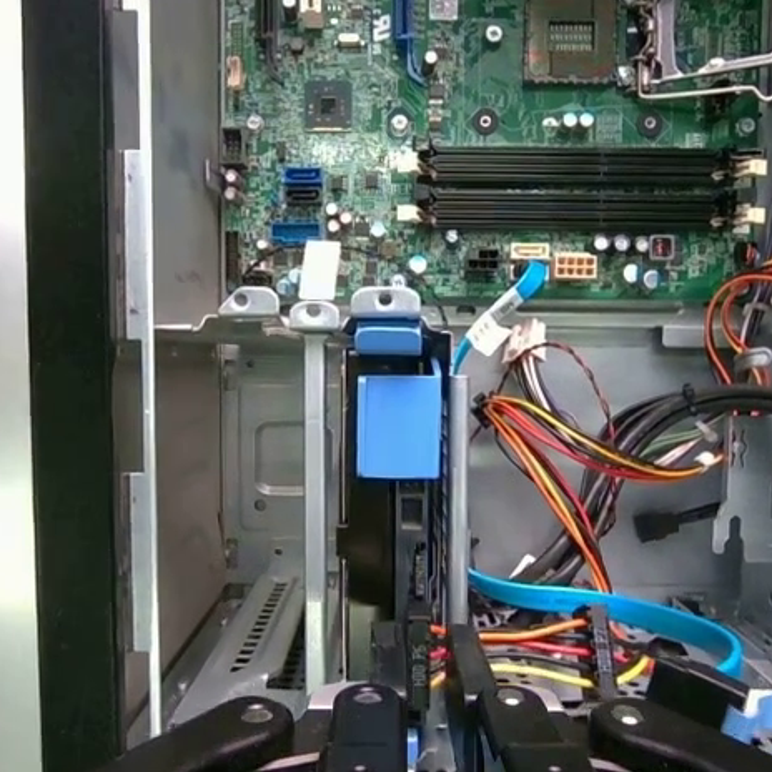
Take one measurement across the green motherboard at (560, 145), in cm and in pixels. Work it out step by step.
Real span ≈ 24.1 cm
Endpoints: (223, 145), (754, 145)
Apparent span = 754 − 223 = 531 px
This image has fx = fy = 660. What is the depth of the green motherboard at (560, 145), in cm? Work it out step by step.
Distance = focal length × real span / apparent span = 660 × 24.1 / 531 = 30.0 cm
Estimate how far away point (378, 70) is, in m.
0.30
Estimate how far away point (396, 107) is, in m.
0.30
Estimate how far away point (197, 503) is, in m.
0.28
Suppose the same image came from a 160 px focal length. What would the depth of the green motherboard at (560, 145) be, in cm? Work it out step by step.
Distance = focal length × real span / apparent span = 160 × 24.1 / 531 = 7.3 cm
